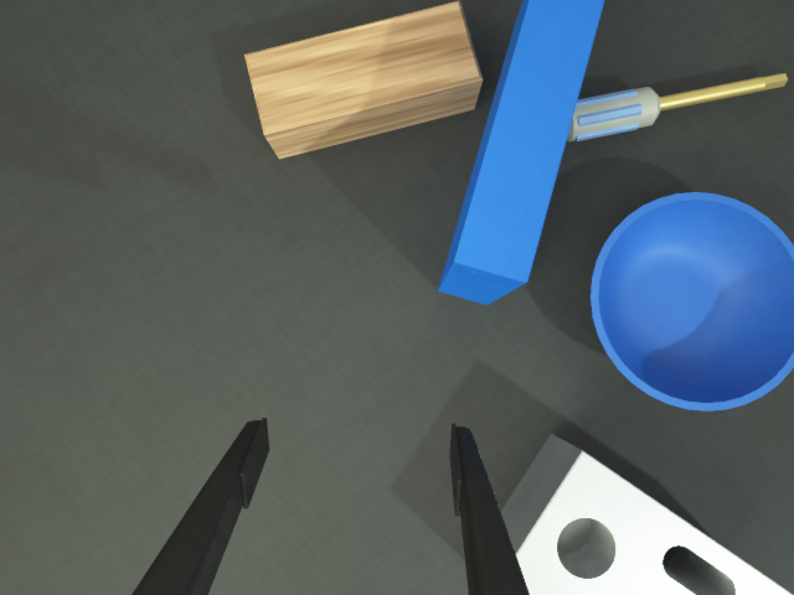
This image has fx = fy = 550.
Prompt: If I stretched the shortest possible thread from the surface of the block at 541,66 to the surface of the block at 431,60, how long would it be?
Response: ~0.7 centimeters

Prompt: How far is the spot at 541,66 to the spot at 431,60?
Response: ~6.3 centimeters

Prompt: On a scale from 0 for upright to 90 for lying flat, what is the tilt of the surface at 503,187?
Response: ~90 degrees

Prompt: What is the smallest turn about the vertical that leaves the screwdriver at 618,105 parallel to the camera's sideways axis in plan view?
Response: ~11 degrees

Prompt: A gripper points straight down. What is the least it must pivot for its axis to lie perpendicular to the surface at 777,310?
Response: ~63 degrees

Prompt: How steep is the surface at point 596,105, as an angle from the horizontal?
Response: ~8 degrees

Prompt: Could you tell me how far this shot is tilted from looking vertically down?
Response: ~6 degrees

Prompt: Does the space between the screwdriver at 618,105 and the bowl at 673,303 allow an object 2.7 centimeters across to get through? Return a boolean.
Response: True

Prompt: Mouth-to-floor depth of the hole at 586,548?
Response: ~2.4 centimeters

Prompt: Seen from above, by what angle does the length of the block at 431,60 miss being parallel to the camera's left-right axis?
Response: ~15 degrees

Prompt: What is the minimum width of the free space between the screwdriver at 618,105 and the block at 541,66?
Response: ~0.5 centimeters

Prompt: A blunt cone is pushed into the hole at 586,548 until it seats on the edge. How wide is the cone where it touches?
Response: ~2.0 centimeters

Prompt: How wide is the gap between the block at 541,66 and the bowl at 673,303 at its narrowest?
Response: ~3.2 centimeters

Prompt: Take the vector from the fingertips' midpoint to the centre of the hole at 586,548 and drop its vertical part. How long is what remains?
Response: ~8.7 centimeters

